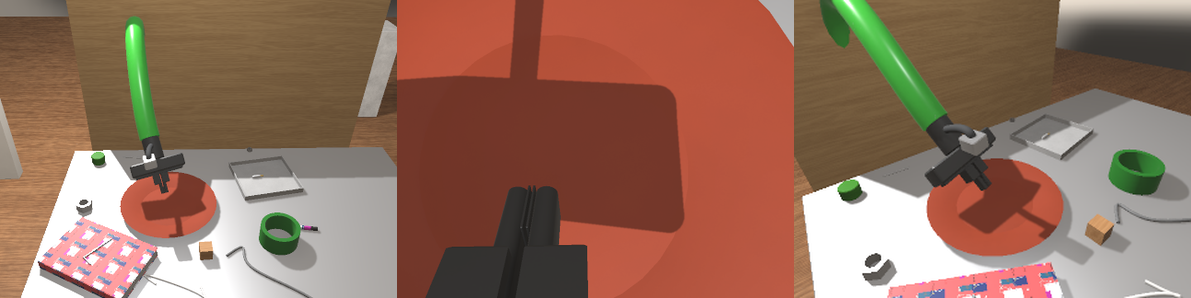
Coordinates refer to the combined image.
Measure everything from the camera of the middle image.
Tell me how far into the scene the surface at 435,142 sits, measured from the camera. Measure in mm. 154 mm
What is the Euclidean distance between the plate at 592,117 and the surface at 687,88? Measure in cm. 5.1 cm
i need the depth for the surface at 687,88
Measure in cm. 14.0 cm
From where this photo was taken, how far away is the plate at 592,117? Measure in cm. 14.7 cm
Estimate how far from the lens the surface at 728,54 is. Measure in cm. 13.3 cm
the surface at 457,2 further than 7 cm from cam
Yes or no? yes
